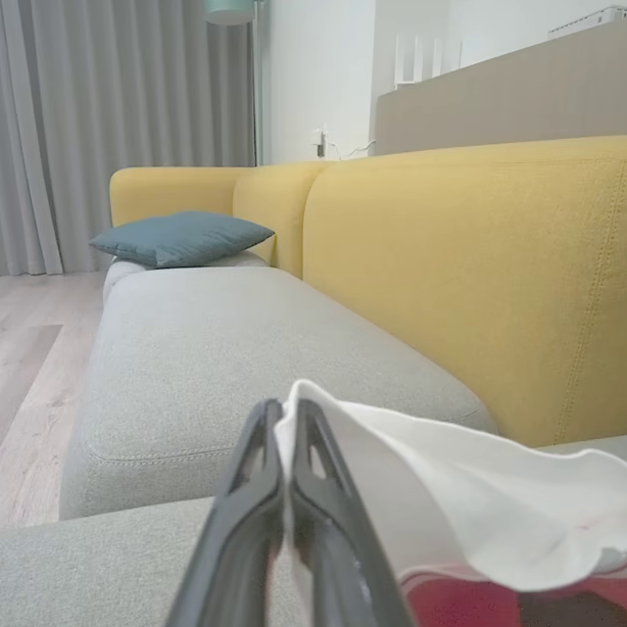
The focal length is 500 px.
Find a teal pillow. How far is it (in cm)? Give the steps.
Pixel: (182, 237)
Endpoints: (90, 244), (272, 235)
Size in pixels = √((272 - 90)² + (244 - 235)²) = 182 px
True size ≈ 65.0 cm
Distance from the camera = focal length × true size / size in pixels = 500 × 65.0 / 182 = 178.6 cm
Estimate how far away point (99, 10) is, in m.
2.996
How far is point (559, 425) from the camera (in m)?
0.650
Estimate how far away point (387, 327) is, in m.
1.050
